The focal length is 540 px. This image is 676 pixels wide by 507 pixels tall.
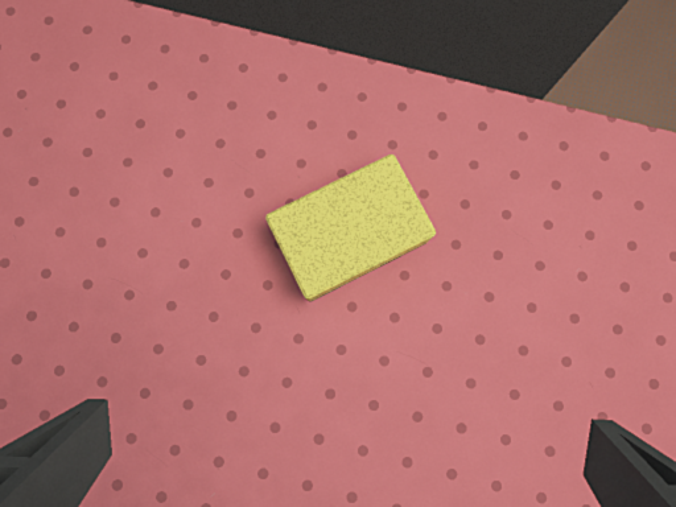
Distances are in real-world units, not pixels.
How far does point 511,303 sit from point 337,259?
0.486ft

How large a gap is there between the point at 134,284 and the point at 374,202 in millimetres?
203

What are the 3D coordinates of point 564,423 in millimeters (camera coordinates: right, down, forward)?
(176, 132, 422)

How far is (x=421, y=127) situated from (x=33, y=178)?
1.068ft

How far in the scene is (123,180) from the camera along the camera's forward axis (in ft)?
1.474

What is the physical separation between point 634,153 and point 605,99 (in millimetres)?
1112

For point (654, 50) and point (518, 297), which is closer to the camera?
point (518, 297)

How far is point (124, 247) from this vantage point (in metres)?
0.441

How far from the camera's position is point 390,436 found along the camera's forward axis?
0.419 meters

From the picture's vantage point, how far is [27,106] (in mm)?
459

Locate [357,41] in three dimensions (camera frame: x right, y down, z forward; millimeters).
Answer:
(39, -435, 1113)

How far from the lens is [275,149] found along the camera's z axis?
17.89 inches

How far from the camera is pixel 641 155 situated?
1.497 feet

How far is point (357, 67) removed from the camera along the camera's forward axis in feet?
1.530

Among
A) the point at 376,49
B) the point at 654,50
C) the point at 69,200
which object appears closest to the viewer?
the point at 69,200

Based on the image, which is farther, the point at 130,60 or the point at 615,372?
the point at 130,60

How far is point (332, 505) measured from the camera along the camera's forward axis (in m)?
0.411
